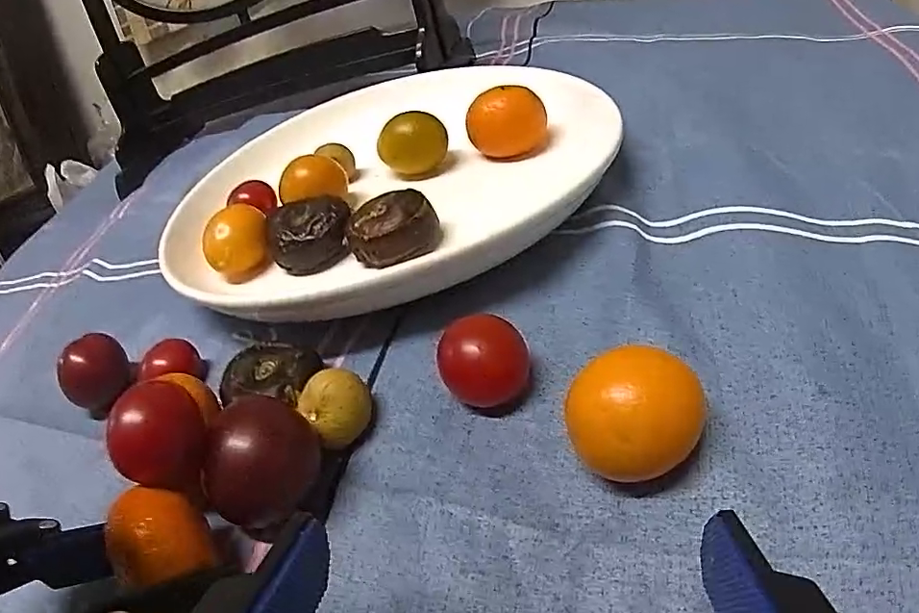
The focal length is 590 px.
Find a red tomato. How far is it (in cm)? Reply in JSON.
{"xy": [483, 360], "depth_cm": 18.7}
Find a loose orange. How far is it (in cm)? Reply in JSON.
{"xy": [634, 413], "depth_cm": 14.8}
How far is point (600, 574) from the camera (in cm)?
14.9
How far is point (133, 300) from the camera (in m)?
0.314
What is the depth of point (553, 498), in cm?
16.9
